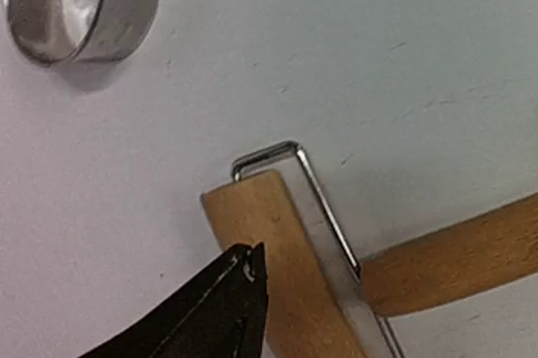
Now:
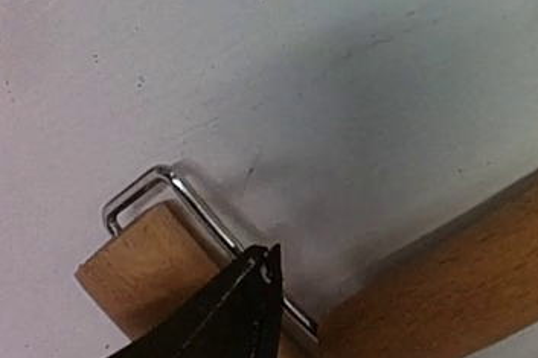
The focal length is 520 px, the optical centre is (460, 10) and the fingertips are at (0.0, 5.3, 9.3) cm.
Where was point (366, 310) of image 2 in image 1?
[401, 255]
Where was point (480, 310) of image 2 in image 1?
[472, 261]
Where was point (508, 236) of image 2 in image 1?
[496, 222]
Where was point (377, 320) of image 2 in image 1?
[403, 262]
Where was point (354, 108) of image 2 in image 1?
[420, 138]
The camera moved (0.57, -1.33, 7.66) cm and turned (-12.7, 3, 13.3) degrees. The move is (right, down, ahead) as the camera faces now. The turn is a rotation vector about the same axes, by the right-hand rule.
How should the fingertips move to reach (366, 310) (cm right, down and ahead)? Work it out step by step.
In image 1: (401, 255)
Lens distortion: large, but it has little effect on this depth
Without the rotation = (401, 255) rotated by (12.7, -3, -13.3) degrees = (420, 136)
Shift in y = 136 - 310 = -174 px
Pixels from centre = 136 - 10 = 126 px
Depth = (focal length * move down - pixels from centre * move ahead) / shift = (520 * (-1.33) - 126 * 7.66) / (-174) = (-691.6 - 965.16) / (-174) = -1656.76 / (-174) = 9.5 cm
Right of the camera: about -2.0 cm
Down from the camera: about 6.3 cm
Offset = (right, down, depth) - fingertips = (-2.0, 6.3, 9.5) - (0.0, 5.3, 9.3) = (-2.0, 1.0, 0.2) cm
Between the fingers? maybe
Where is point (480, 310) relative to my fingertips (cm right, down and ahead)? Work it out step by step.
In image 1: (472, 261)
Lens distortion: large, but it has little effect on this depth
Without the rotation = (472, 261) rotated by (12.7, -3, -13.3) degrees = (485, 126)
Shift in y = 126 - 310 = -184 px
Pixels from centre = 126 - 10 = 116 px
Depth = (focal length * move down - pixels from centre * move ahead) / shift = (520 * (-1.33) - 116 * 7.66) / (-184) = (-691.6 - 888.56) / (-184) = -1580.16 / (-184) = 8.6 cm
Right of the camera: about 0.4 cm
Down from the camera: about 5.6 cm
Offset = (right, down, depth) - fingertips = (0.4, 5.6, 8.6) - (0.0, 5.3, 9.3) = (0.4, 0.3, -0.7) cm
Between the fingers? yes
